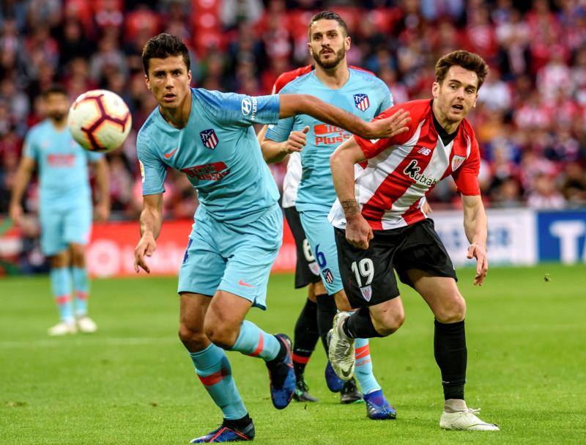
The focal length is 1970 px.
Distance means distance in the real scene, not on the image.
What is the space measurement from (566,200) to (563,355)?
72.2ft

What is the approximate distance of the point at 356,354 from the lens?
14.0 metres

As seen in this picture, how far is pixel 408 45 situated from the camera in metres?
46.9

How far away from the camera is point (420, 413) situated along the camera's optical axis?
1353cm

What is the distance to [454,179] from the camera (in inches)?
512

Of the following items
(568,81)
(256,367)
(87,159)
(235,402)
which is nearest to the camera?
(235,402)

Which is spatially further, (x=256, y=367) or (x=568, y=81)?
(x=568, y=81)

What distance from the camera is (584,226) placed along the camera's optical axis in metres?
38.9

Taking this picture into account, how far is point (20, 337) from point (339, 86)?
941 cm

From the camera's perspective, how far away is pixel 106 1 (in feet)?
145

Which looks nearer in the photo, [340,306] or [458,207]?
[340,306]

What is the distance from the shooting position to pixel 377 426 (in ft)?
41.7

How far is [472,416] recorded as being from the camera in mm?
12094

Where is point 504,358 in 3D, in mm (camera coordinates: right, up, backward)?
(2021, -1303, -18812)

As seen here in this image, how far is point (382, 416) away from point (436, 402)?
1.40 meters

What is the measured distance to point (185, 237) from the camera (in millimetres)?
36781

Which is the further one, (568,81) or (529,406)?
(568,81)

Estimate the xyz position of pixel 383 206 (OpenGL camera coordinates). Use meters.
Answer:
(0.58, 0.10, -12.62)

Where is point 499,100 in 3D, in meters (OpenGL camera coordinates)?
(4.73, 2.78, -44.97)

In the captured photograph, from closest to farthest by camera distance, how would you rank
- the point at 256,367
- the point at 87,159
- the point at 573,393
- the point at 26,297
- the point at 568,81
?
the point at 573,393, the point at 256,367, the point at 87,159, the point at 26,297, the point at 568,81

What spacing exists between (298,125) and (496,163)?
26436 mm

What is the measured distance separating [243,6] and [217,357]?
1356 inches

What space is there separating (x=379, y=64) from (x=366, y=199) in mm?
31920
